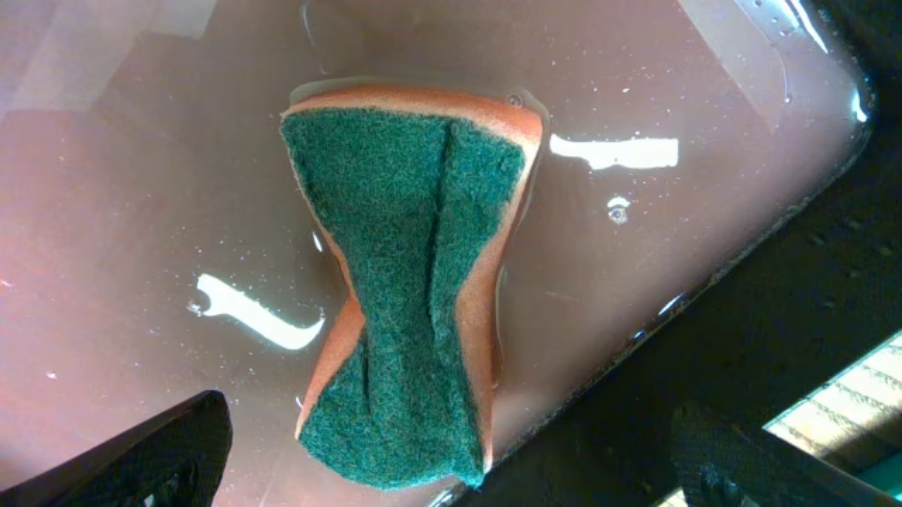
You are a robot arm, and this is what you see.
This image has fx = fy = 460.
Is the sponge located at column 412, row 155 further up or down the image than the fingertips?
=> up
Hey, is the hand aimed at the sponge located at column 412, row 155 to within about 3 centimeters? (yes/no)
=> no
